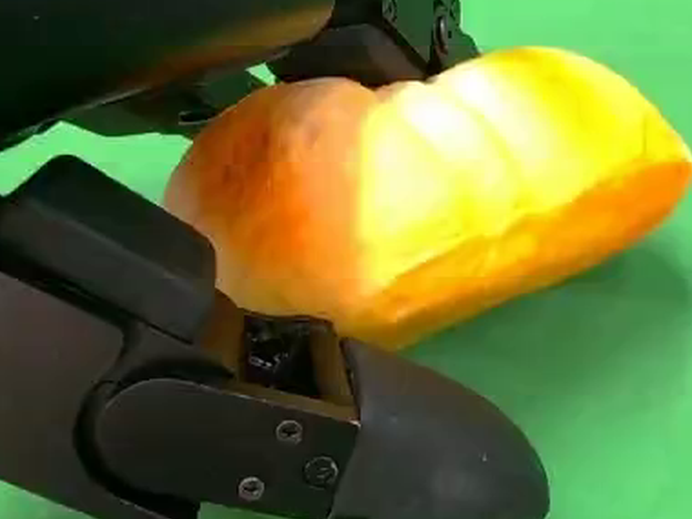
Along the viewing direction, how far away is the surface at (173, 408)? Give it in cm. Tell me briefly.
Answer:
The surface at (173, 408) has a depth from the camera of 8.1 cm.
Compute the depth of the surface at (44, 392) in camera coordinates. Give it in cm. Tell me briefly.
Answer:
The range from the camera to the surface at (44, 392) is 7.8 cm.
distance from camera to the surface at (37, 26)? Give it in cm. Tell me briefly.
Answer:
The distance between the lens and the surface at (37, 26) is 6.1 cm.
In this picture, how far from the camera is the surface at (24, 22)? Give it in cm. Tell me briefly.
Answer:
In camera coordinates, the surface at (24, 22) has a depth of 6.0 cm.
